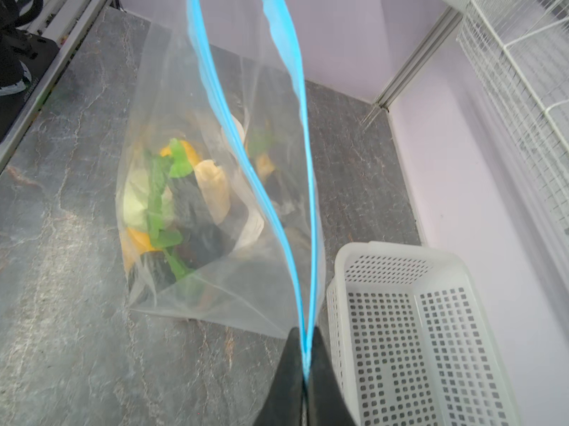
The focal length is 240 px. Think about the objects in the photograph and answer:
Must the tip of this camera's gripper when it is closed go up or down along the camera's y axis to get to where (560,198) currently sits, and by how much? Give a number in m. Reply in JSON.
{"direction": "up", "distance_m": 0.062}

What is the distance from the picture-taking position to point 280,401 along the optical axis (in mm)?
62

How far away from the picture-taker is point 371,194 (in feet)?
1.753

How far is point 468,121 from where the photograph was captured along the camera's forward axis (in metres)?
0.491

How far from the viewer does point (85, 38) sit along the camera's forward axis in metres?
0.459

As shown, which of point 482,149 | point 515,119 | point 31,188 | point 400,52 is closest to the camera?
point 515,119

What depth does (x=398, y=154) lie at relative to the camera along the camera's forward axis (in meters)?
0.631

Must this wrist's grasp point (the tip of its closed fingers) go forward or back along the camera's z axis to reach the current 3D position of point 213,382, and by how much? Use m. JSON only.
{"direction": "forward", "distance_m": 0.213}

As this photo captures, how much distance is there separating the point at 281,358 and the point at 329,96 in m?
0.662

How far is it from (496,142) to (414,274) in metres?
0.305

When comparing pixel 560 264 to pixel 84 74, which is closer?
pixel 560 264

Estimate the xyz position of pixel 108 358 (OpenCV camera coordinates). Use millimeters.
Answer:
(-193, 151, 289)

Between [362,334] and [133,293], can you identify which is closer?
[133,293]

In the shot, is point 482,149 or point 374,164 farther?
point 374,164

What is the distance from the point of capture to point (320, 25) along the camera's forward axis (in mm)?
575

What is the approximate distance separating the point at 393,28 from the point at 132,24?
0.592 meters

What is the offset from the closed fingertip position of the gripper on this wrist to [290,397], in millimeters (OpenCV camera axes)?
(-5, -3, -33)

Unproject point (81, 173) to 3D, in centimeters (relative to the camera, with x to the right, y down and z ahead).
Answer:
(-28.0, -5.3, 35.7)

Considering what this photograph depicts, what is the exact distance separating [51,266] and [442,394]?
578 millimetres

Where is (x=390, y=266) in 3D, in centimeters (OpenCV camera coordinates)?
(16.4, 7.6, 35.7)

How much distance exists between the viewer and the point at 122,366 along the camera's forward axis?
29.0 centimetres

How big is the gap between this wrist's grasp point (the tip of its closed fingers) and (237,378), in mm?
275

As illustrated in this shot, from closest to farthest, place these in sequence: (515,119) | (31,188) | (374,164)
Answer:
(515,119), (31,188), (374,164)

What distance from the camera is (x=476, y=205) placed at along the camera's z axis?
45.9cm

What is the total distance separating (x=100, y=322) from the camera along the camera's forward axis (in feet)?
0.982

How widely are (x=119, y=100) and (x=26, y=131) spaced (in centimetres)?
12.4

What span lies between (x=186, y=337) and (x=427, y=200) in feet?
1.841
